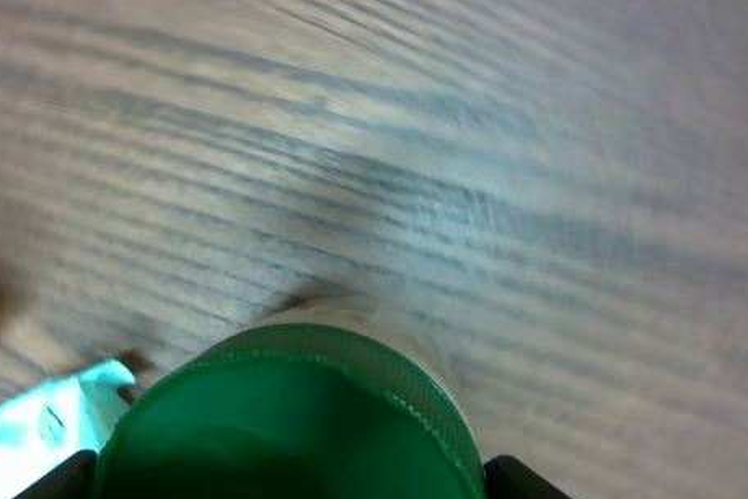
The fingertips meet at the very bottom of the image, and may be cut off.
Seen from the gripper's frame, the fingertips reach the green-lidded jar by moving 0.1 inches to the left, 0.7 inches up and 0.6 inches back.
